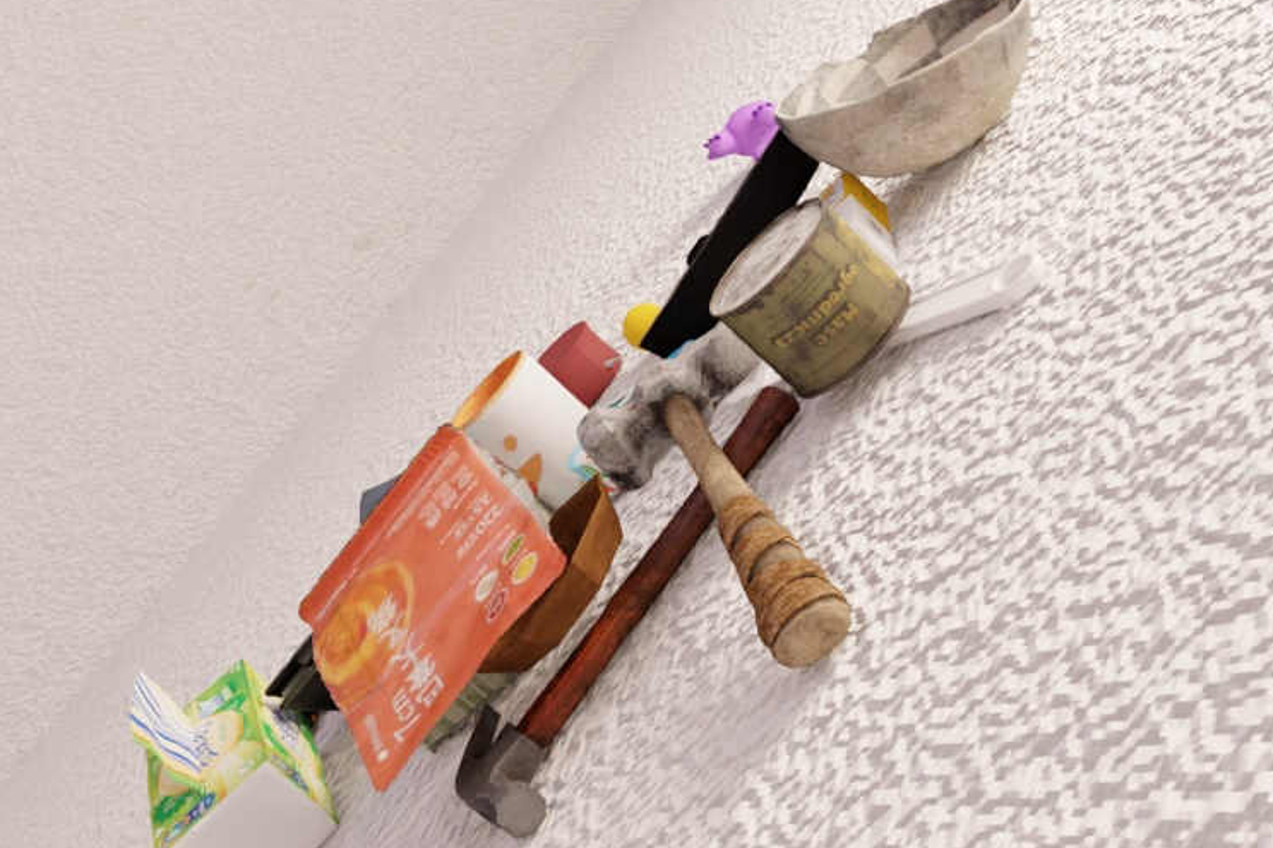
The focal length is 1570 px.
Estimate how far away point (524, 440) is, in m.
1.139
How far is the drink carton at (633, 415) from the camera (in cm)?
109.7
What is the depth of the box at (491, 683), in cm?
108.9
